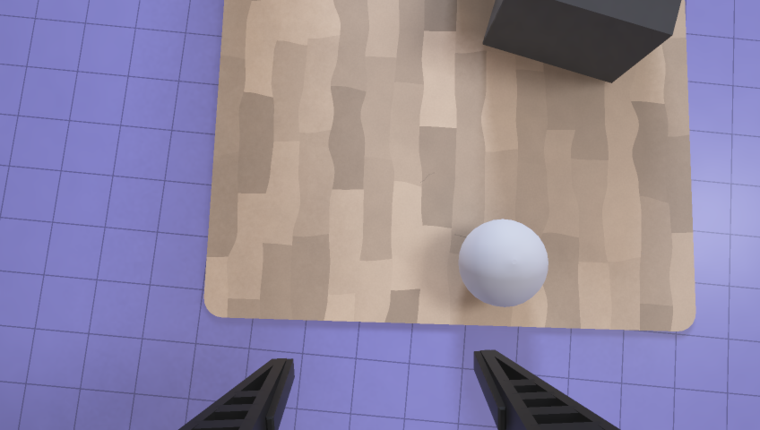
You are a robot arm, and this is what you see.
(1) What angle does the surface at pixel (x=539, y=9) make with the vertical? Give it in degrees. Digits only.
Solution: 0
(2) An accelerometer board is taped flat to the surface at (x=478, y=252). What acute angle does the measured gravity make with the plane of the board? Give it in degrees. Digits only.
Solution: 42
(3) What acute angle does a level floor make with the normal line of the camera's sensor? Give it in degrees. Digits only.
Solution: 84
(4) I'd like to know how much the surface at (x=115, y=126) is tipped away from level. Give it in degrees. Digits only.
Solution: 0
